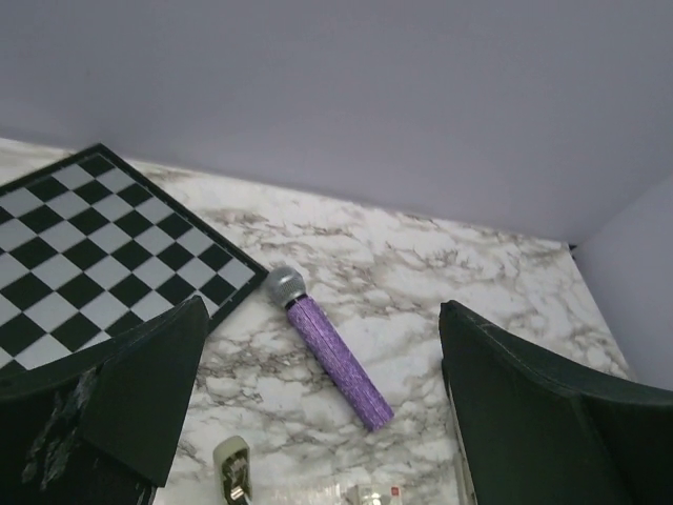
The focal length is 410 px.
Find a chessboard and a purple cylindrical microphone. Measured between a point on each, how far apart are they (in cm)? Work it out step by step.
Chessboard: at (103, 253), depth ≈ 49.6 cm
Purple cylindrical microphone: at (286, 286), depth ≈ 53.4 cm
Difference in the image plane ≈ 22.2 cm
Depth difference = 53.4 - 49.6 = 3.8 cm
Straight-line distance = √(difference in the image plane² + depth difference²) = √(22.2² + 3.8²) = 22.5 cm
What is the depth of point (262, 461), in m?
0.45
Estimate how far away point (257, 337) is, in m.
0.53
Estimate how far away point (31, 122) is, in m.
0.56
